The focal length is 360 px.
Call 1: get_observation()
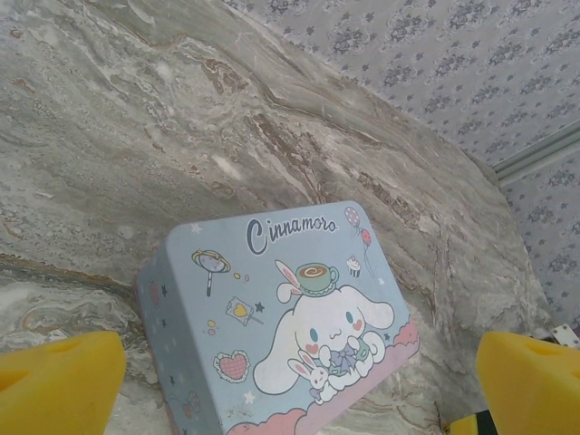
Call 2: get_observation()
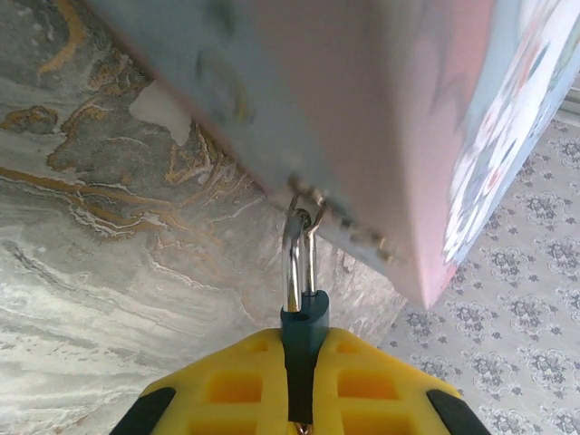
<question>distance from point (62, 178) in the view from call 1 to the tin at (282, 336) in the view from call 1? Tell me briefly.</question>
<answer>0.182 m</answer>
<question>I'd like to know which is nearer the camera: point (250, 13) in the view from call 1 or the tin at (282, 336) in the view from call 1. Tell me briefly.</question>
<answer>The tin at (282, 336) in the view from call 1 is nearer.</answer>
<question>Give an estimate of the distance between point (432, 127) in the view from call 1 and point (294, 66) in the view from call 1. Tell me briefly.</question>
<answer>Estimated: 0.370 m.</answer>
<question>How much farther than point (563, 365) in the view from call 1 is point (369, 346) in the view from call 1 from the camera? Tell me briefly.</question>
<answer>Estimated 0.168 m.</answer>
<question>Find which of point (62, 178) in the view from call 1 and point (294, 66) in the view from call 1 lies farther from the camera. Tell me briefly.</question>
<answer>Point (294, 66) in the view from call 1 is the farther one.</answer>
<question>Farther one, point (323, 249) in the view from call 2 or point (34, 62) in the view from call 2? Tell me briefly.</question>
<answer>Point (323, 249) in the view from call 2 is farther.</answer>
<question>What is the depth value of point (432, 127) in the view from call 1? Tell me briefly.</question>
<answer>It's 0.721 m away.</answer>
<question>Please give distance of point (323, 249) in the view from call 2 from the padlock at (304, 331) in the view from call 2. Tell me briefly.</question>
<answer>~0.158 m</answer>
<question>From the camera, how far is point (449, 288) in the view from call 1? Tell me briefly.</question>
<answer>Approximately 0.476 m.</answer>
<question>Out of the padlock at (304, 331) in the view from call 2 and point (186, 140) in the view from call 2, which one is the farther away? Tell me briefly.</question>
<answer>Farther: point (186, 140) in the view from call 2</answer>
